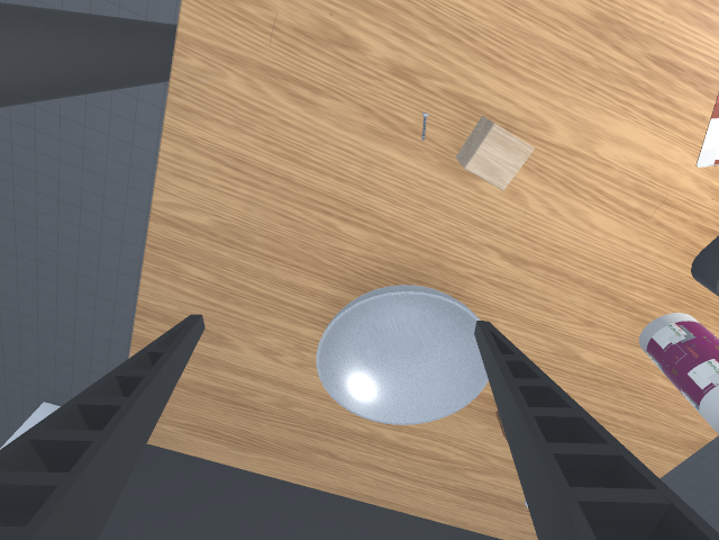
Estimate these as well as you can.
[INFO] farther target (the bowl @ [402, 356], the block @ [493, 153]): the bowl
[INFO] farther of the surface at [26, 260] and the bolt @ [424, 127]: the surface at [26, 260]
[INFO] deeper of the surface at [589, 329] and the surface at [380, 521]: the surface at [380, 521]
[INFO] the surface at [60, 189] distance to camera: 104.8 centimetres
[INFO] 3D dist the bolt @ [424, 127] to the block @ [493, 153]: 6.7 centimetres
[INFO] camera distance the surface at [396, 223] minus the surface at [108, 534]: -11.8 centimetres
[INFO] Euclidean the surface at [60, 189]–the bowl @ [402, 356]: 108.8 centimetres
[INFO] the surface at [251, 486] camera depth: 63.1 centimetres
